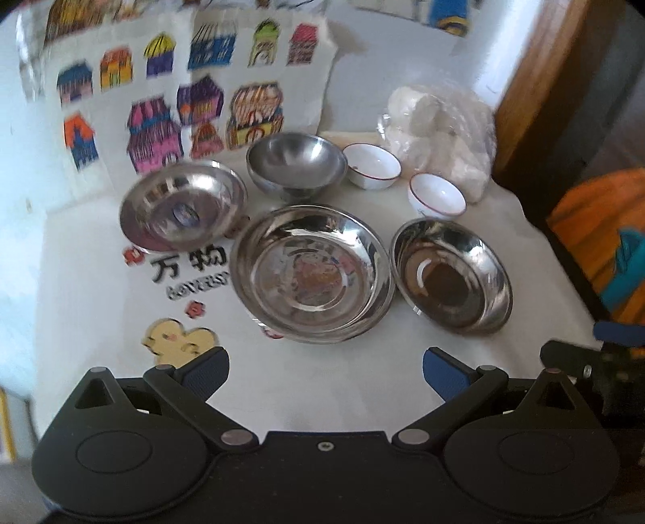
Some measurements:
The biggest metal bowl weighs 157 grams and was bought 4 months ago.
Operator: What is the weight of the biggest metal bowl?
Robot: The biggest metal bowl weighs 157 grams.
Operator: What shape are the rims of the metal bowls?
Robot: The rims of the metal bowls are round.
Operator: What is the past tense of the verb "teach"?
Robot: Taught.
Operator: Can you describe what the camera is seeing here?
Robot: Several shiny metal bowls and two small white bowls with dark red rims sit on a white table covering printed with a yellow chick and some lettering. A clear plastic bag of white items is near the back, and colorful pictures of little houses are behind the bowls. Black gripper parts are visible along the bottom of the photo.
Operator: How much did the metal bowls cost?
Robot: Can't tell from the photo.
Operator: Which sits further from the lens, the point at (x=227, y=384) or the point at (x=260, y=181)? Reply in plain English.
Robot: Of the point at (x=260, y=181) and the point at (x=227, y=384), the one farther from the camera is the point at (x=260, y=181).
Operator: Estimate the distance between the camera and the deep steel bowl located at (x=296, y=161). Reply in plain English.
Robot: From the viewpoint of this photo, the deep steel bowl located at (x=296, y=161) is 370 millimetres away.
